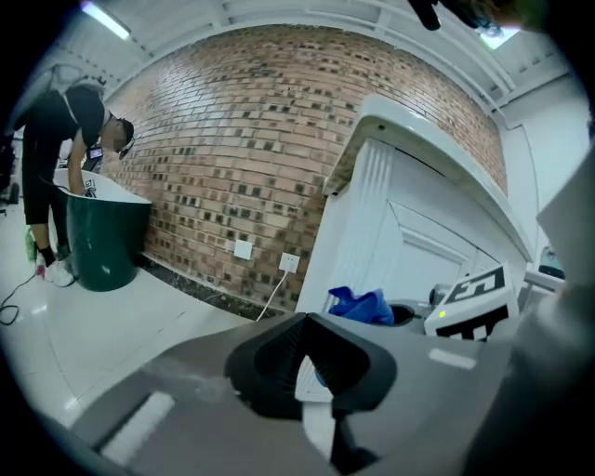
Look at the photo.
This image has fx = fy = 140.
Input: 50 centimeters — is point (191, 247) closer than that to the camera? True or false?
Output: False.
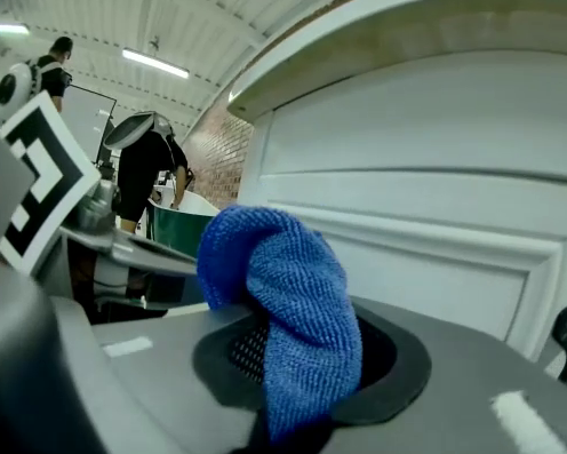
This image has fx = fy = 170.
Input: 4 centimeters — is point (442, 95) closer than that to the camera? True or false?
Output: False.
